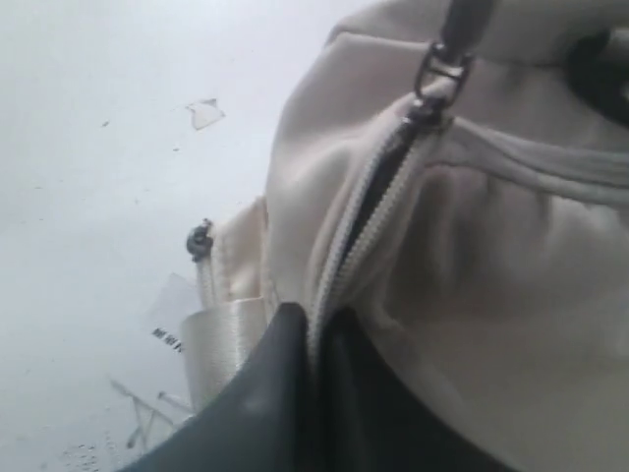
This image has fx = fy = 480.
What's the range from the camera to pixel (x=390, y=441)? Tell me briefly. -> The distance between the lens and pixel (x=390, y=441) is 66 millimetres.
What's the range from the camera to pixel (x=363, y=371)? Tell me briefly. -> The distance between the lens and pixel (x=363, y=371) is 86 millimetres.
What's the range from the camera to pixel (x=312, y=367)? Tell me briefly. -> The distance between the lens and pixel (x=312, y=367) is 96 millimetres.
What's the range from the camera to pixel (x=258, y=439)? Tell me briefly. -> The distance between the lens and pixel (x=258, y=439) is 66 millimetres.
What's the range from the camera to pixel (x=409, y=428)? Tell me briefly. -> The distance between the lens and pixel (x=409, y=428) is 70 millimetres.
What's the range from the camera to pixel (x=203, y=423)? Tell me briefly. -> The distance between the lens and pixel (x=203, y=423) is 70 millimetres.
